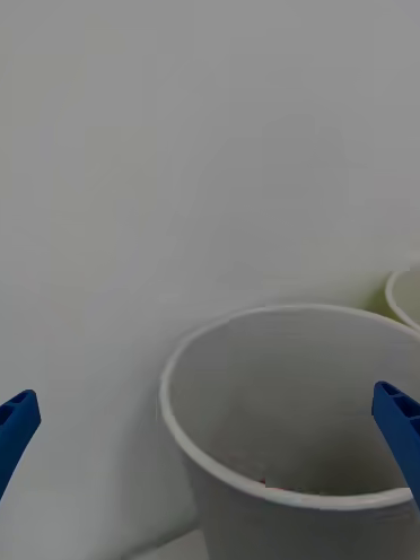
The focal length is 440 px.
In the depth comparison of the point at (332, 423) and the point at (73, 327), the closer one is the point at (73, 327).
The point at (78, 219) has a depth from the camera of 31 cm.
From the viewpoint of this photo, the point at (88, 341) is 34 cm away.
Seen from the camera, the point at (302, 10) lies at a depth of 33 cm.
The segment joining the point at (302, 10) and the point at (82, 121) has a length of 18 cm.
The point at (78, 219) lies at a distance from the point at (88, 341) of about 10 cm.
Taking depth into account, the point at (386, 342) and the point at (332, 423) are 10 cm apart.
